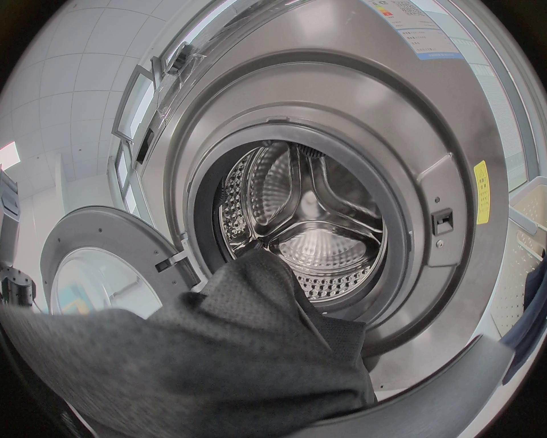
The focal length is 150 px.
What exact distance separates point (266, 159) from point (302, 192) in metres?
0.169

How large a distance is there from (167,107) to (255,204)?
0.405 meters

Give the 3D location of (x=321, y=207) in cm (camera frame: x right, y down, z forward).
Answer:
(13.7, -3.2, 41.4)

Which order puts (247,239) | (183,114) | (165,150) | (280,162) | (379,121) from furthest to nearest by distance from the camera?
(247,239), (280,162), (165,150), (183,114), (379,121)

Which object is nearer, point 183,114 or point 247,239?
point 183,114

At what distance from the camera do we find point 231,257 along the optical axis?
1.057ft

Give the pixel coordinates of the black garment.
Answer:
(216, 353)

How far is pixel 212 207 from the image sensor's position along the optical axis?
26.6 centimetres

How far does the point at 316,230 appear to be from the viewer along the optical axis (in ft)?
1.480

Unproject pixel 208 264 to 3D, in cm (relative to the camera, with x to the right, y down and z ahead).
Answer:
(-12.4, 8.7, 26.0)

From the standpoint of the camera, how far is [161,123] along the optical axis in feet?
0.607

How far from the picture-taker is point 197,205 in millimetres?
222

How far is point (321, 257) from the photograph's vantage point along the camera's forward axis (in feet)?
1.533

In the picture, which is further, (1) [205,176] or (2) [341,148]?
(1) [205,176]

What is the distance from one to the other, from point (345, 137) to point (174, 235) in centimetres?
34.3

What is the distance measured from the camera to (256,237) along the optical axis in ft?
1.840

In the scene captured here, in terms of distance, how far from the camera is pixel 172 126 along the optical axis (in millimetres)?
179

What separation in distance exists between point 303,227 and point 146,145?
0.468 metres
